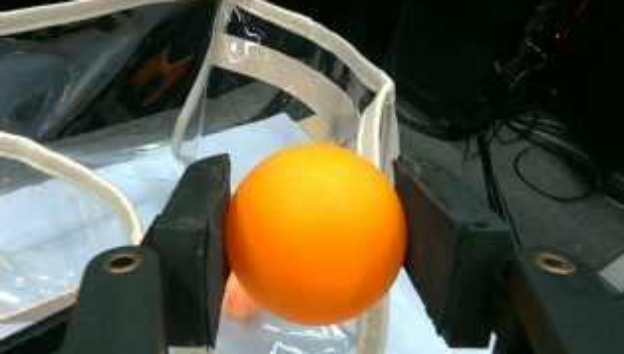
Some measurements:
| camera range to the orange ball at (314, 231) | 85 mm |
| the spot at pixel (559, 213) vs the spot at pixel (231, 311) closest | the spot at pixel (231, 311) |
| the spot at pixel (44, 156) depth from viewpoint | 162 mm |
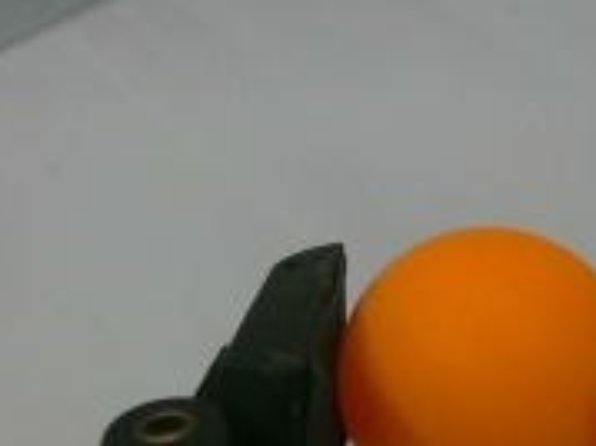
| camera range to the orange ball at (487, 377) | 72 mm |
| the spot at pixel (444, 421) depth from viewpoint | 73 mm |
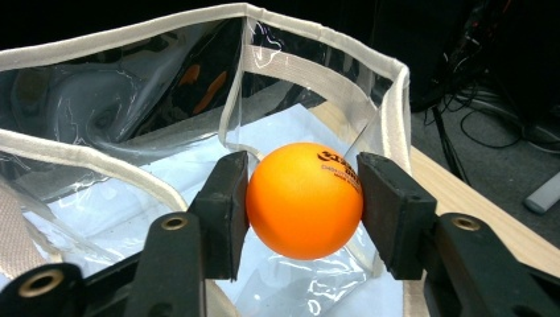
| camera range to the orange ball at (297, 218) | 83 mm |
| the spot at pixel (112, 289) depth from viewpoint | 63 mm |
